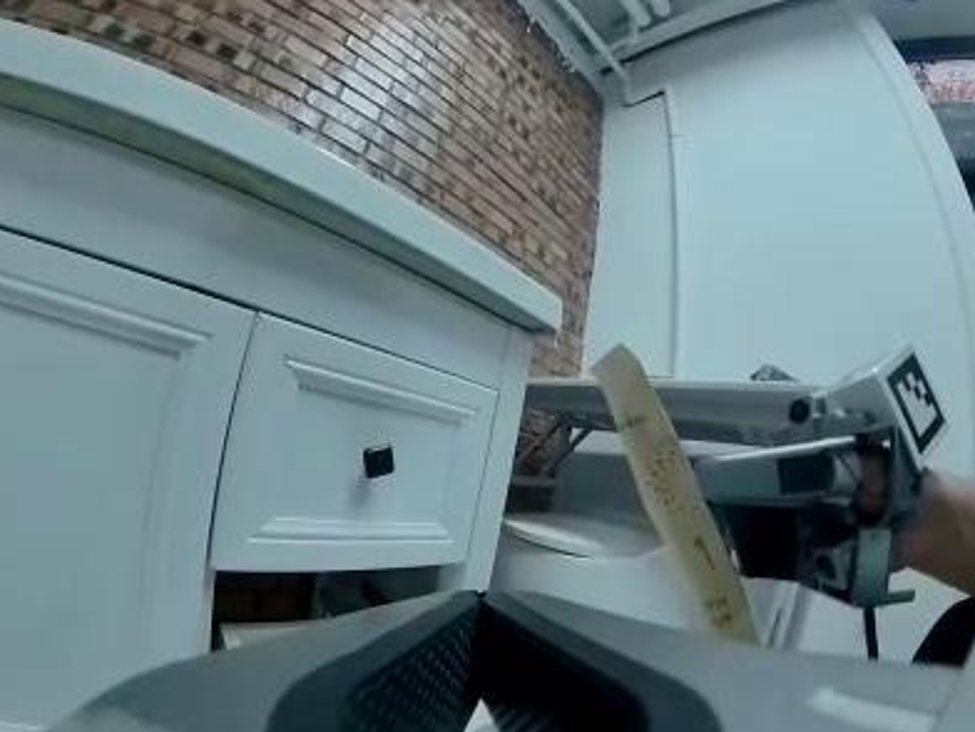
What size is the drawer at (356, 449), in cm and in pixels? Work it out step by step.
Real size ~ 22.0 cm
Endpoints: (331, 568), (378, 351)
Size in the image = sqrt((378 - 331)**2 + (568 - 351)**2) = 222 px
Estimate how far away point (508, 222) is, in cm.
113.0
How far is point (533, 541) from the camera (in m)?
0.76
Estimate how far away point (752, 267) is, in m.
1.01
